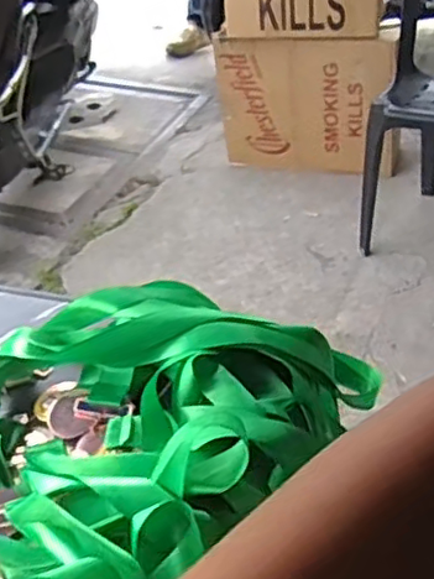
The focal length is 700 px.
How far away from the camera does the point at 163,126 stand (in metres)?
2.727

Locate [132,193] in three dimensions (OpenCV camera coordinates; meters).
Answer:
(-0.263, -0.308, 2.323)

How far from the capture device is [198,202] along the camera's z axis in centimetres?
212.5

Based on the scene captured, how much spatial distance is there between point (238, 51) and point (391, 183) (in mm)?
605

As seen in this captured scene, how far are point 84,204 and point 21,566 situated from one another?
198.6cm

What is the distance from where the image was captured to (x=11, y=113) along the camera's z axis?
1.834 meters

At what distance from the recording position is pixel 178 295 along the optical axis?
0.606m

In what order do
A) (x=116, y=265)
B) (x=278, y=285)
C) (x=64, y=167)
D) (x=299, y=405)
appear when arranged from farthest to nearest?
(x=64, y=167) → (x=116, y=265) → (x=278, y=285) → (x=299, y=405)

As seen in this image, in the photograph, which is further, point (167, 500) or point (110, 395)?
point (110, 395)

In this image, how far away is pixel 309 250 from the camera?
1862 millimetres

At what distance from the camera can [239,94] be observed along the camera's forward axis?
2168mm

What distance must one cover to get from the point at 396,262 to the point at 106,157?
1288 mm

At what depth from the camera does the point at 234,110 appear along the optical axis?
2.222m

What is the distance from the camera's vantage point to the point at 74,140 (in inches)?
102.43

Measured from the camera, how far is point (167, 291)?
0.610m

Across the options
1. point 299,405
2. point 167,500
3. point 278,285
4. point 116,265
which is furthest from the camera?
point 116,265

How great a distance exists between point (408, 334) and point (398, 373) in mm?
107

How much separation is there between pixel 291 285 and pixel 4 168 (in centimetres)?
100.6

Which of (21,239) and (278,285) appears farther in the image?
(21,239)

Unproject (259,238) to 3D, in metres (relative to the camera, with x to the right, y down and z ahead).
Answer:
(0.118, -0.141, 1.932)

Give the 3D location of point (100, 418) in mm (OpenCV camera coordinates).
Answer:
(-81, 92, 516)

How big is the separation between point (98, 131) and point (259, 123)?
28.14 inches
